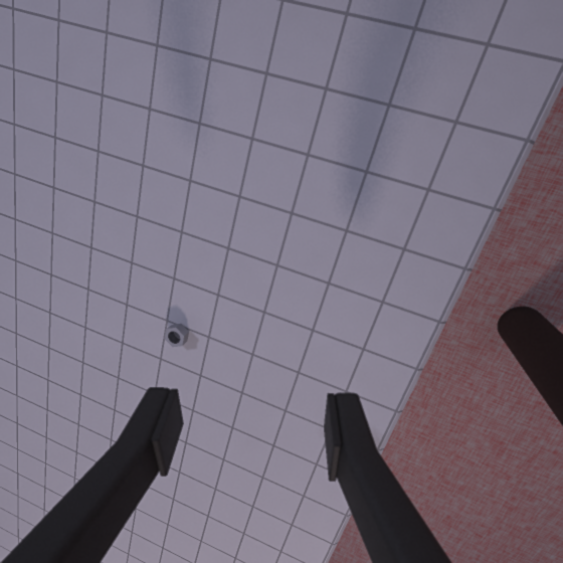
From where this photo was taken, how far away is pixel (226, 96)?
1. 2.9 inches
2. 5.3 inches
2
how far away is the nut at (173, 338) from pixel (517, 149)
1. 6.2 inches
2. 3.1 inches
3. 12.5 inches
1
Determine whether the nut at (173, 338) is located at a distance greater than 3 inches from the camera.
1. Yes
2. No
1
